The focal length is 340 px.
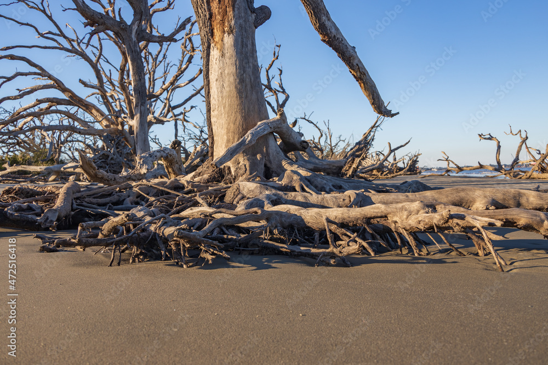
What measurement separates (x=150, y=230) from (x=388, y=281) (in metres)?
1.86

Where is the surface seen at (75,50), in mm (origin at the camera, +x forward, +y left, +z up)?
(12297, 7134, 4762)

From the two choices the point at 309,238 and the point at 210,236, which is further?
the point at 309,238

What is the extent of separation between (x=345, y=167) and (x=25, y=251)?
453cm

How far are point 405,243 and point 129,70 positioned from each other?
11406 mm

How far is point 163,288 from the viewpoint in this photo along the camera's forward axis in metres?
2.11

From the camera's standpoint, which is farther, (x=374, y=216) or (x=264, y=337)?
(x=374, y=216)

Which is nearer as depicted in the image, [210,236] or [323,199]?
[210,236]

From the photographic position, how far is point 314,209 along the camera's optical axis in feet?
10.2

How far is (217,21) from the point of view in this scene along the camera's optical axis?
15.7 ft

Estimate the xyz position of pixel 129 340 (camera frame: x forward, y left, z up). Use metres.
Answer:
(1.47, 0.62, -0.68)

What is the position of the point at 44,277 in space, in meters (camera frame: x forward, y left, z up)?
(2.34, 1.57, -0.65)

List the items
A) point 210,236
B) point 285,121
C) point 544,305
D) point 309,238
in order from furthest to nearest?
point 285,121 → point 309,238 → point 210,236 → point 544,305

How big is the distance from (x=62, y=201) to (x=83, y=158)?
2.15ft

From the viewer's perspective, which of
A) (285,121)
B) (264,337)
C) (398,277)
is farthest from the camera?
(285,121)

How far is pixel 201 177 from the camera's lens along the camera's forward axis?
4.65 meters

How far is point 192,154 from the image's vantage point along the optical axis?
9.73 metres

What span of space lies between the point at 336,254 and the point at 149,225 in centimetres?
155

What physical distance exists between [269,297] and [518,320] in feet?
4.01

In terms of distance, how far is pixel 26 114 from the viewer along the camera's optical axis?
10852mm

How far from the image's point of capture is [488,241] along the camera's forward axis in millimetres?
2270

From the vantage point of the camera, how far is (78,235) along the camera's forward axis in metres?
2.67

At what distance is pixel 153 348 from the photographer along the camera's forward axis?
1413mm
